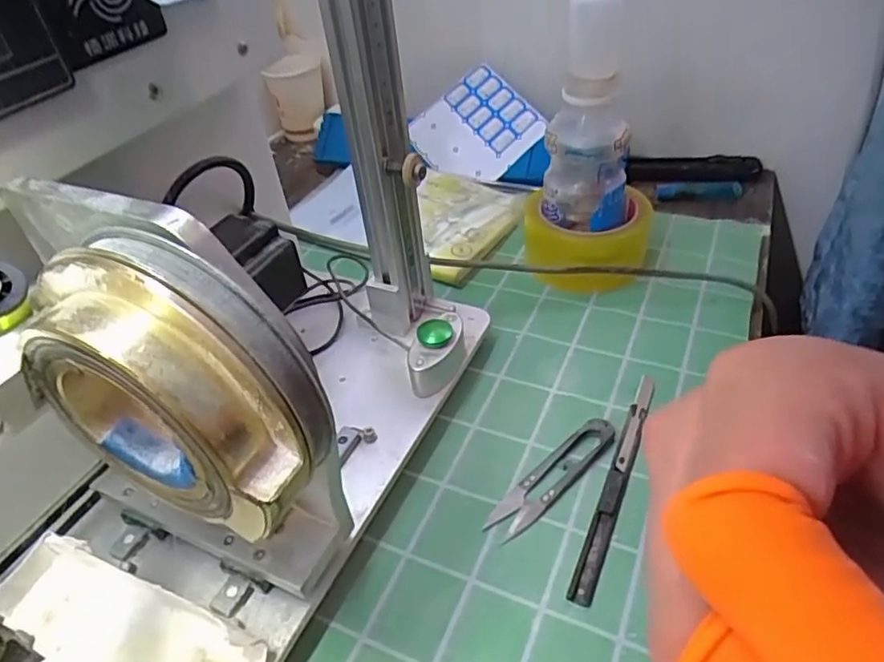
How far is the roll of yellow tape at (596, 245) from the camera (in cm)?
50.2
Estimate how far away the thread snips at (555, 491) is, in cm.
35.3
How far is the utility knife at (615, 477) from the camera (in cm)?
35.1
